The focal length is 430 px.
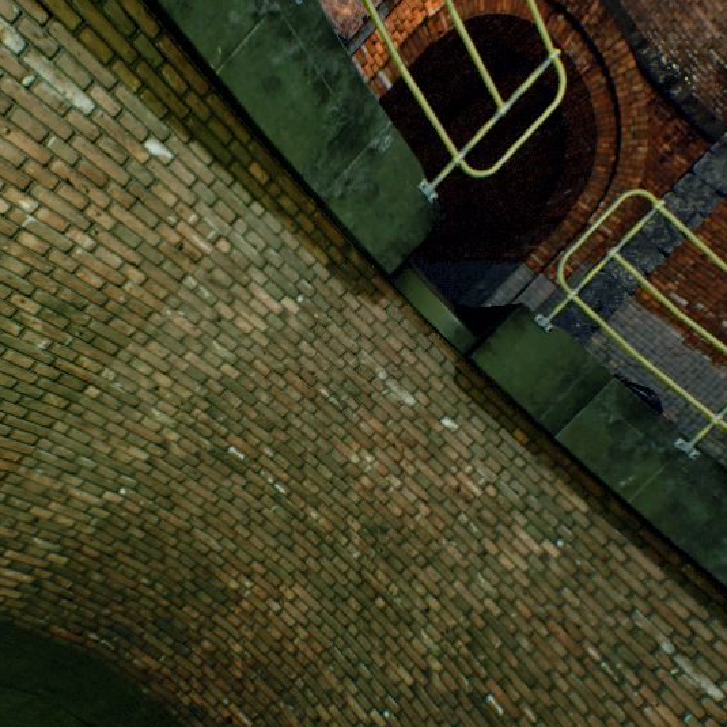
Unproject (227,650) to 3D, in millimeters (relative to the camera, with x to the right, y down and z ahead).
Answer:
(-1302, 2738, 4109)

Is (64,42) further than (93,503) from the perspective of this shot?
No

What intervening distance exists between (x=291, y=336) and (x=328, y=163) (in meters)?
1.36

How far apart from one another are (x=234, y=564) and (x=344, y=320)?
2487mm

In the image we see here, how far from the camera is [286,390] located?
3.72 meters

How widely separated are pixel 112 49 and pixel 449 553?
14.3ft

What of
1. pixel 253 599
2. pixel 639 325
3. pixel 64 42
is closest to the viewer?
pixel 64 42

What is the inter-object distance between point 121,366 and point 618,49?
8.02 metres

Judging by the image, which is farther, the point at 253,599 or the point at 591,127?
the point at 591,127

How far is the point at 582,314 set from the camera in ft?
22.2

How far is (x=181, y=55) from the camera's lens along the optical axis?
246 cm

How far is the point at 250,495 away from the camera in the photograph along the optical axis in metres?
3.92

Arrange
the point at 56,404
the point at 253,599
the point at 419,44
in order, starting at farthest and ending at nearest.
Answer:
the point at 419,44 > the point at 253,599 > the point at 56,404

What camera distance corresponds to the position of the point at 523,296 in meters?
6.92

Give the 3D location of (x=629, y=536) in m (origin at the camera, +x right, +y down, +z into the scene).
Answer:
(2.23, 1.45, 3.71)

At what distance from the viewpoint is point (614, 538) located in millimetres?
3734

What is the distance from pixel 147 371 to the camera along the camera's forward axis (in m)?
3.29

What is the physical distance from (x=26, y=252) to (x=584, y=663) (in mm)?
5050

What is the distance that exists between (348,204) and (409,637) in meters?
3.76

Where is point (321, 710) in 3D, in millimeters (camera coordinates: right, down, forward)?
(-396, 3225, 4023)

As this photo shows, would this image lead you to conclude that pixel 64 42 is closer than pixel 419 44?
Yes

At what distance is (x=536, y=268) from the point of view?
7.05 meters

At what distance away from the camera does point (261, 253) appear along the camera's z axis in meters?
3.26
